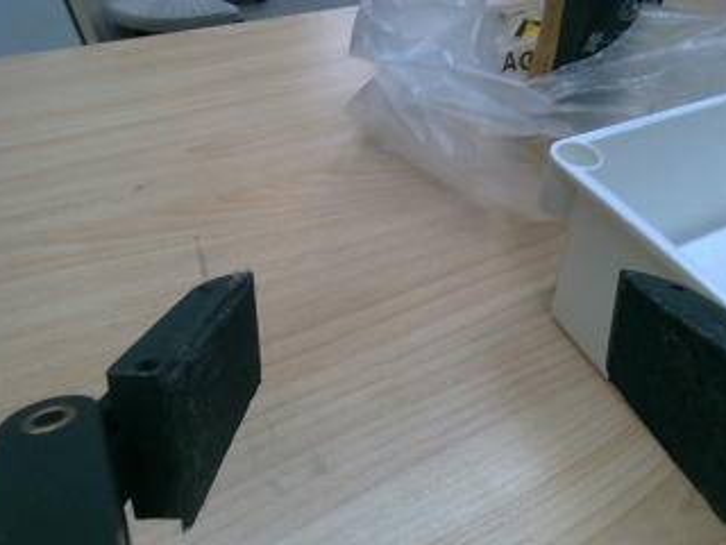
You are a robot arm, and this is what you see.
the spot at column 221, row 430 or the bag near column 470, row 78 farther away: the bag near column 470, row 78
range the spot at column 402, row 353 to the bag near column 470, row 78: 12.1 centimeters
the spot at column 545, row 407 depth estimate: 19.4 centimeters
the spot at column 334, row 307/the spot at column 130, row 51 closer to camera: the spot at column 334, row 307
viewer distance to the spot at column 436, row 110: 23.0 centimeters
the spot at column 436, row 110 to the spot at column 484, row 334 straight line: 10.7 centimeters
